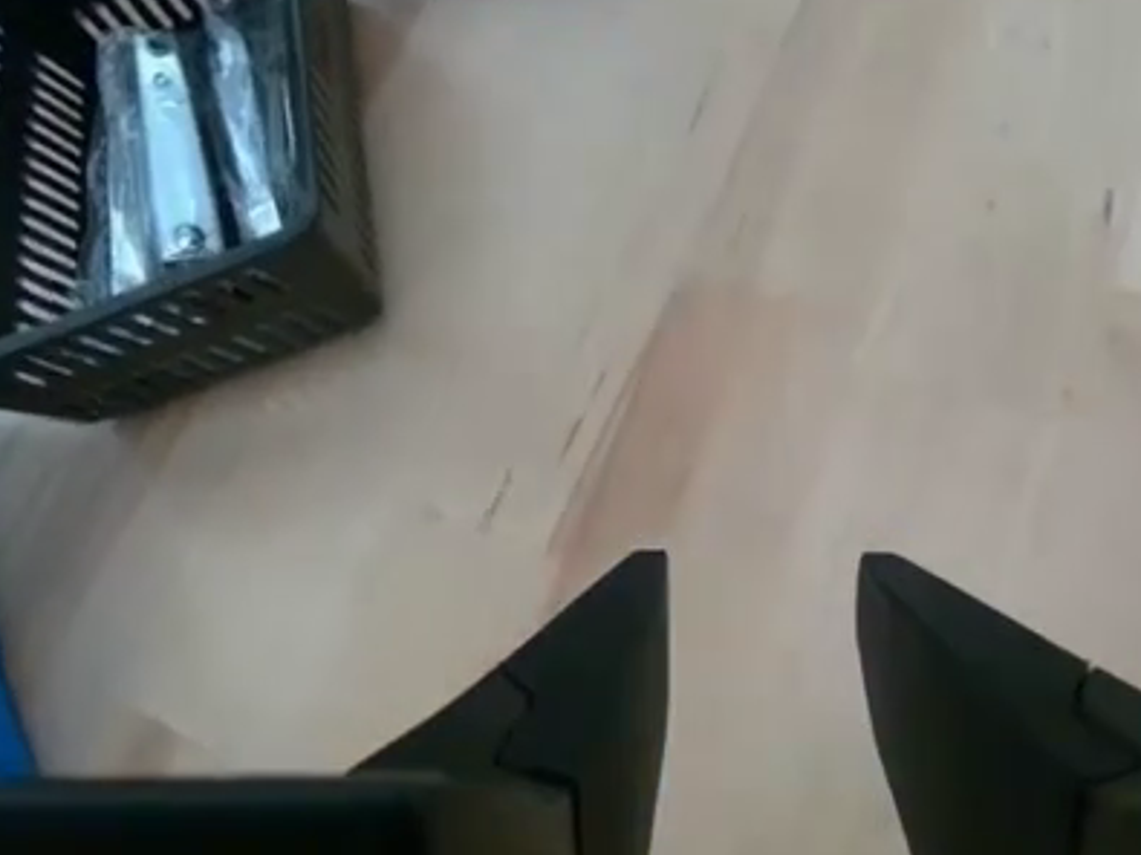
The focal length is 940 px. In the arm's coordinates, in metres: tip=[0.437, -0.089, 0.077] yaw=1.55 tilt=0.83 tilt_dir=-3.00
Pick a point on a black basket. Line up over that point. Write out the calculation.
Black basket: pixel (4, 174)
Spot straight below the gripper: (812, 719)
Offset right in the picture ≈ -0.204 m
Offset up in the picture ≈ 0.143 m
Picture right, in the arm's axes = (cos(yaw), sin(yaw)) = (cos(1.55), sin(1.55)) = (0.021, 1.000)
Picture up, in the arm's axes = (-sin(yaw), cos(yaw)) = (-1.000, 0.021)
Move = offset right * picture right + offset up * picture up = -0.204 * (0.021, 1.000) + 0.143 * (-1.000, 0.021) = (-0.147, -0.201) m
Goal = tip + move = (0.437, -0.089) + (-0.147, -0.201) = (0.290, -0.290) m
Distance to move = sqrt((-0.147)^2 + (-0.201)^2) = 0.249 m
Lined up before the move (within 0.02 m)? 0.249 >= 0.02, so no
